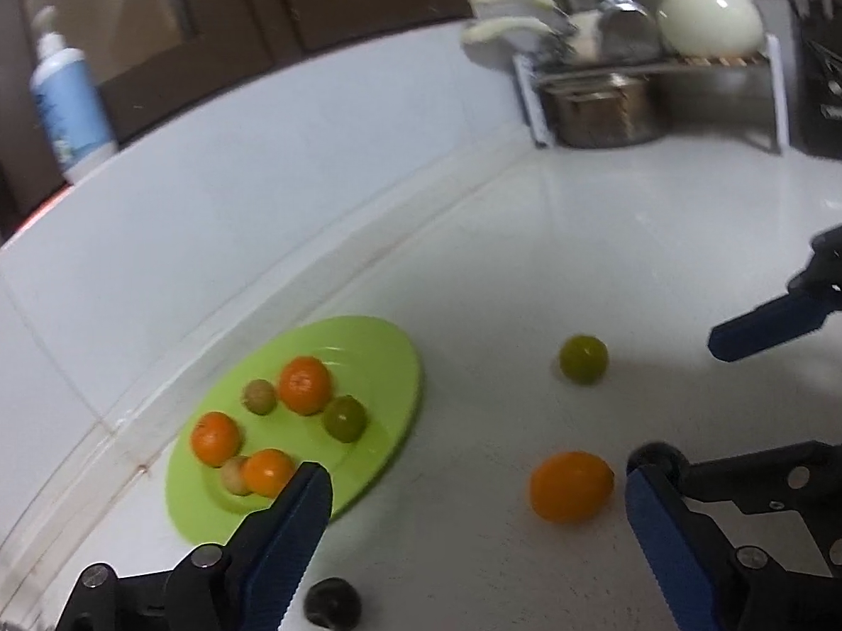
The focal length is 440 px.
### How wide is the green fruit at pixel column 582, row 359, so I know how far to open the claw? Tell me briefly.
About 0.029 m.

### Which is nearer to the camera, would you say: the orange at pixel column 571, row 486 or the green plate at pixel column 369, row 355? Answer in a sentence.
The orange is closest.

